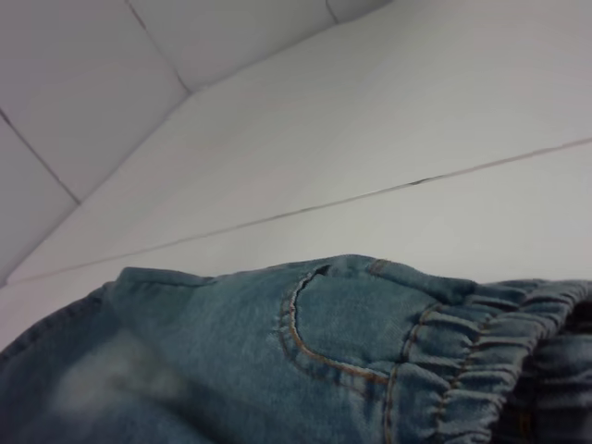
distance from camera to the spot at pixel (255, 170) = 65.8 centimeters
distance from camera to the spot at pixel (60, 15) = 97.8 centimeters
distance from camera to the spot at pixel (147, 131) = 110.4 centimeters
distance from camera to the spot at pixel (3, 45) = 89.5 centimeters
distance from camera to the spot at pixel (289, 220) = 50.9 centimeters
